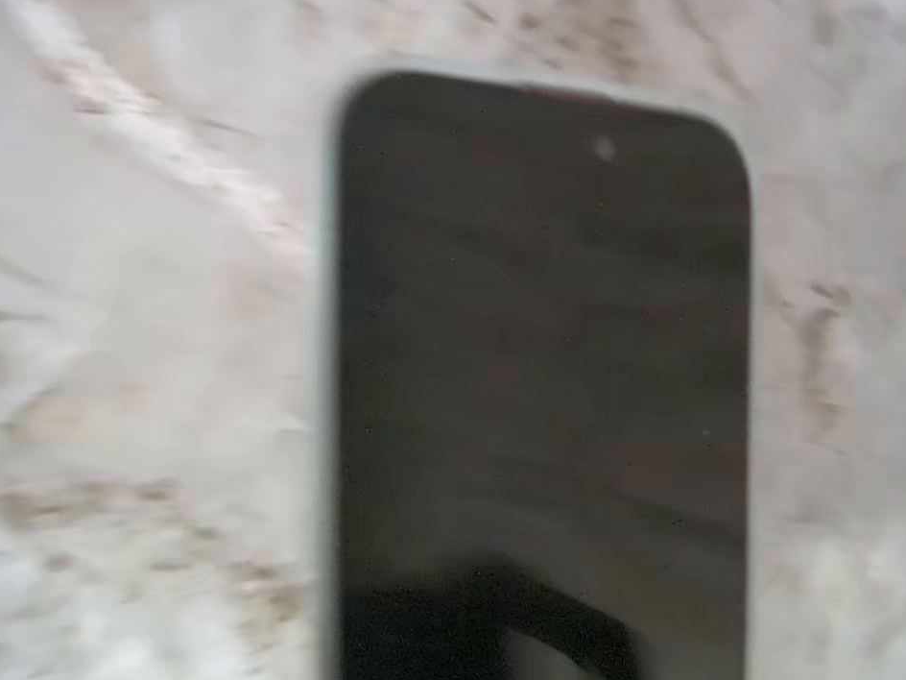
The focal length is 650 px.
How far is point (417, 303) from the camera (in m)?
0.16
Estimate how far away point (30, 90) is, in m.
0.16
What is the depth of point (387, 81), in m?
0.16
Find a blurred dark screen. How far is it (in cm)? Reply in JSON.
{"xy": [545, 426], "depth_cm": 15.7}
